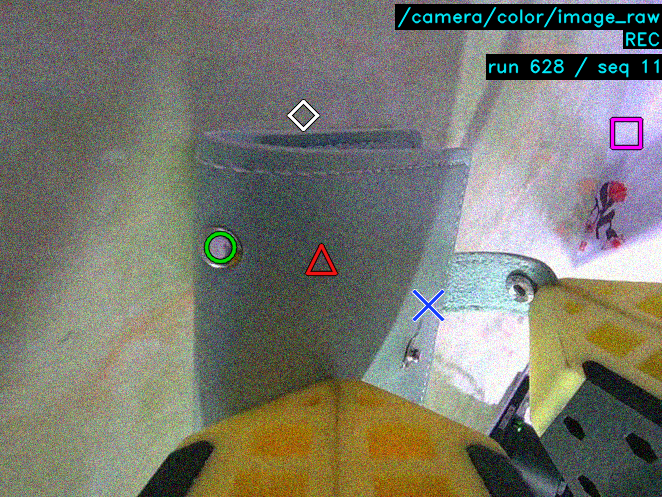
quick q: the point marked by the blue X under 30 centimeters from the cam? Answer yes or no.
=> yes
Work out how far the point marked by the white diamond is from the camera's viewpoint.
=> about 8.2 centimeters
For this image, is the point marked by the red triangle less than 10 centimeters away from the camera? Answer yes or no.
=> yes
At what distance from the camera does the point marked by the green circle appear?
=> about 6.7 centimeters
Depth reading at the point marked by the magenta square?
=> about 56.6 centimeters
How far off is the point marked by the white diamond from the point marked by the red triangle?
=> about 3.0 centimeters
